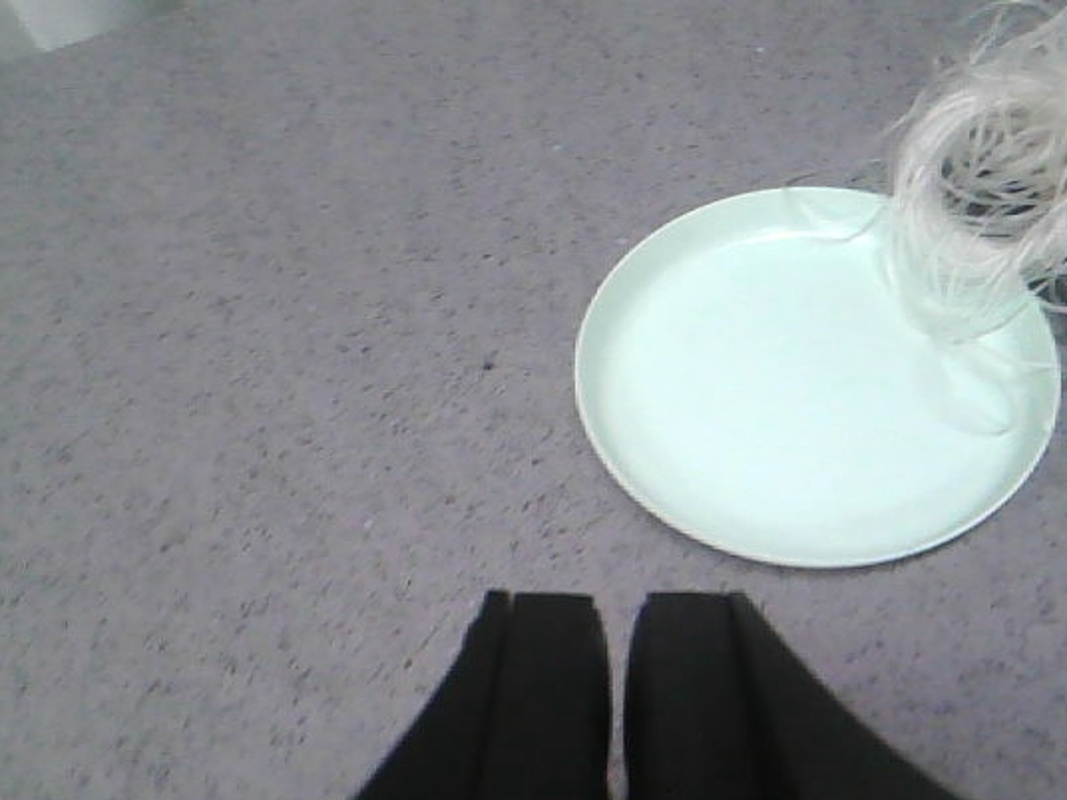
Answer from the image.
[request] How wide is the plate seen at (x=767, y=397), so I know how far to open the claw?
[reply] Probably around 18cm.
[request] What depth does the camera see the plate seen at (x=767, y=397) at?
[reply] The depth is 40cm.
